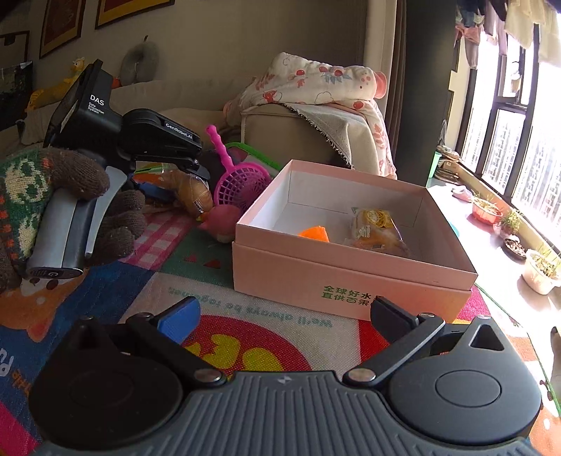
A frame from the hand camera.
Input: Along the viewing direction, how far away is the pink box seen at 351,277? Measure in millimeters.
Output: 186
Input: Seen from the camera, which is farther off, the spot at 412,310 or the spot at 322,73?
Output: spot at 322,73
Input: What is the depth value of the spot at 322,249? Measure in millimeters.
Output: 182
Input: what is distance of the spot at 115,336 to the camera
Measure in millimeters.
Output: 74
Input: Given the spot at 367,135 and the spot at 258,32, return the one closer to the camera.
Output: spot at 367,135
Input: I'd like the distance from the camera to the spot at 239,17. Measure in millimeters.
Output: 981
